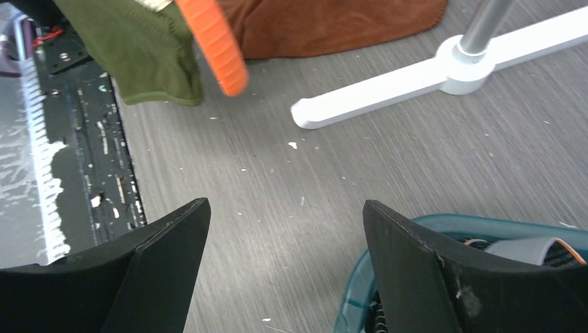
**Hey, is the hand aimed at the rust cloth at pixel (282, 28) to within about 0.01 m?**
No

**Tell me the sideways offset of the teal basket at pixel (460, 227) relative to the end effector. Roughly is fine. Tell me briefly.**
From here, 0.13 m right.

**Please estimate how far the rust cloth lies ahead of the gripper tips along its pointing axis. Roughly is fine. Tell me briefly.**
Looks like 0.26 m.

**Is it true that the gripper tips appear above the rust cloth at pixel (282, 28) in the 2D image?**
No.

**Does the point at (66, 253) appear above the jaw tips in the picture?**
No.

